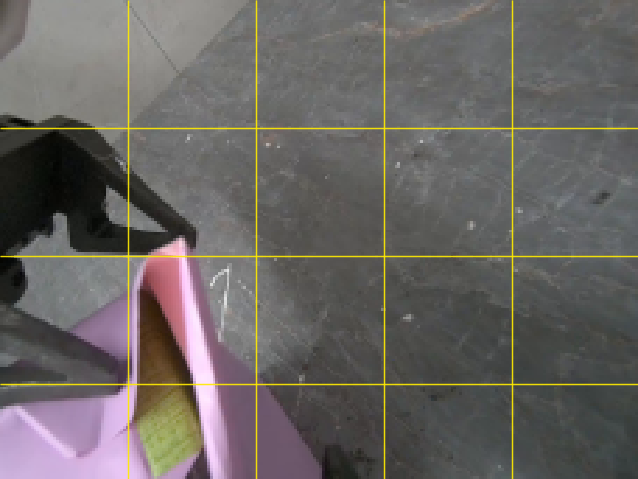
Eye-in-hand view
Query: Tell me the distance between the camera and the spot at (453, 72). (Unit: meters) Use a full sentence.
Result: The distance between the lens and the spot at (453, 72) is 0.303 m.
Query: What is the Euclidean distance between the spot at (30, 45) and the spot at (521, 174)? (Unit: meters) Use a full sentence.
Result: The segment joining the spot at (30, 45) and the spot at (521, 174) has a length of 0.606 m.
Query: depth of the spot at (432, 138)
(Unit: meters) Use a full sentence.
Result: Seen from the camera, the spot at (432, 138) lies at a depth of 0.280 m.
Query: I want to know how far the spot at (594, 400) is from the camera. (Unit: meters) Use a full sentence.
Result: The depth of the spot at (594, 400) is 0.175 m.
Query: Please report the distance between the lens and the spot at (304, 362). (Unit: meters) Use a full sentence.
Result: The distance from the camera to the spot at (304, 362) is 0.230 m.
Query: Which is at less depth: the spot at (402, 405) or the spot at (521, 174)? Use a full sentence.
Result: Between the spot at (402, 405) and the spot at (521, 174), the one that comes first in depth is the spot at (402, 405).
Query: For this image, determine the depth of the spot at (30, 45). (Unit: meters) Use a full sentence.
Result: The estimated depth of the spot at (30, 45) from the camera is 0.446 m.
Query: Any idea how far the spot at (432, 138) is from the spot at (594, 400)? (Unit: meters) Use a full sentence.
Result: The real-world distance between the spot at (432, 138) and the spot at (594, 400) is approximately 0.181 m.
